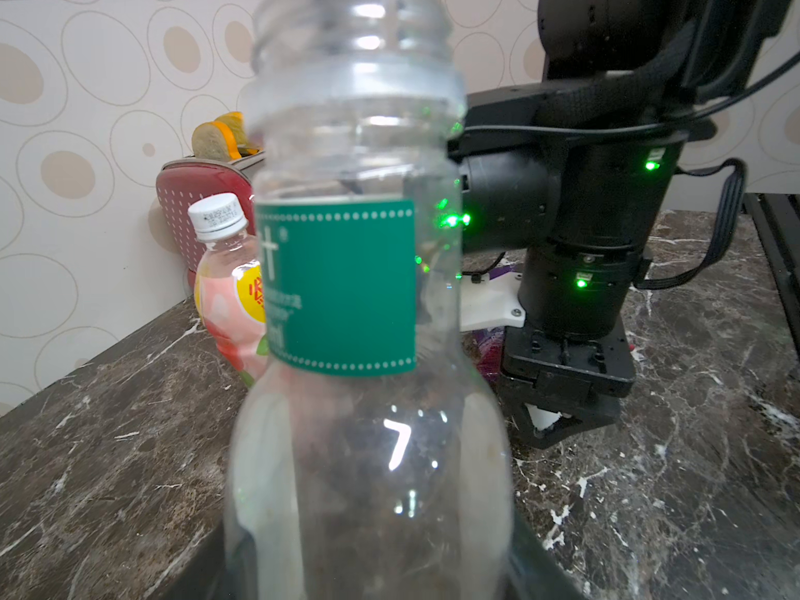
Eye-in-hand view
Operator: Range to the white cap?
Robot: Depth: 20.6 centimetres.
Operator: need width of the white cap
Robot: Looks like 2.9 centimetres.
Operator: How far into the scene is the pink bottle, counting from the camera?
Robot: It's roughly 21.4 centimetres from the lens.
